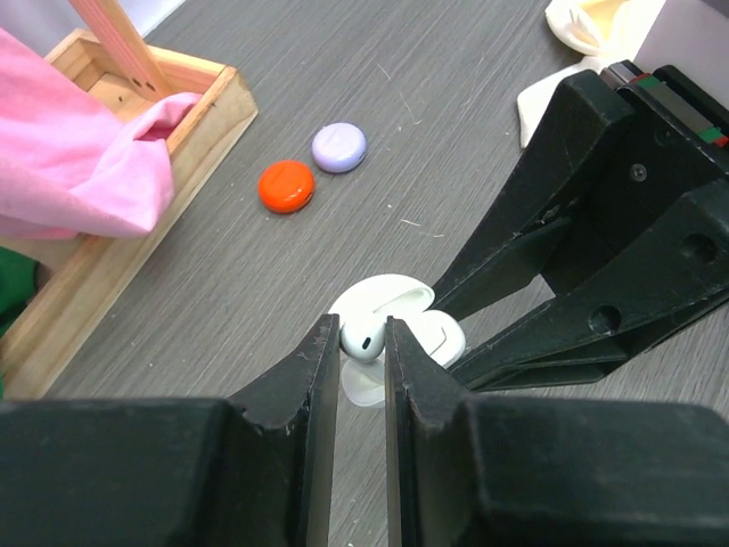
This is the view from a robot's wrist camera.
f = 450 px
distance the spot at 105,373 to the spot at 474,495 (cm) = 38.4
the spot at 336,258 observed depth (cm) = 36.3
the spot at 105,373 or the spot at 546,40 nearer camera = spot at 105,373
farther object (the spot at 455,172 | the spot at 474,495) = spot at 455,172
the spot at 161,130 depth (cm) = 39.1
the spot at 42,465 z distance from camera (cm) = 3.2
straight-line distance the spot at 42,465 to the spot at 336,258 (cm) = 33.3
